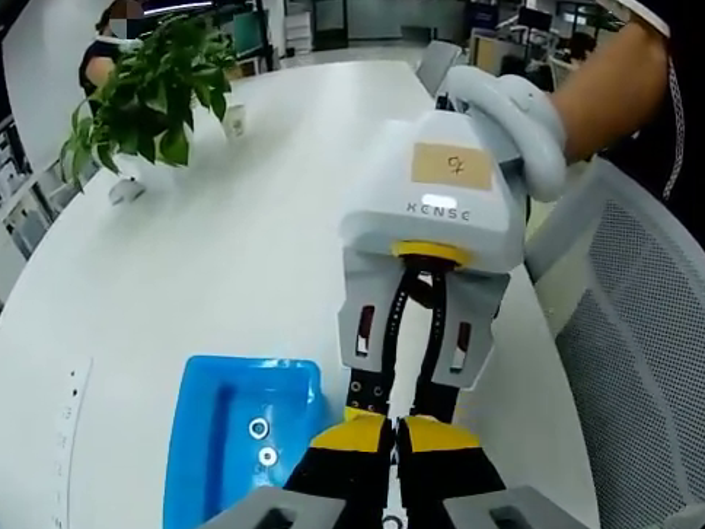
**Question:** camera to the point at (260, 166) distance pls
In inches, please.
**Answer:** 22.1in from the camera.

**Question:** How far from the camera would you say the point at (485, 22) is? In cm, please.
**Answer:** I'd estimate 389.5cm.

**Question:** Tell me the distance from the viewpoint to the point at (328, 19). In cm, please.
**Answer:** About 464.7cm.

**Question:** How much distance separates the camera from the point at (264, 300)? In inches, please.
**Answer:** Somewhere near 13.2in.

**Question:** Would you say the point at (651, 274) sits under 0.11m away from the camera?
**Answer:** nope

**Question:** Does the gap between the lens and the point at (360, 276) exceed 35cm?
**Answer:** nope

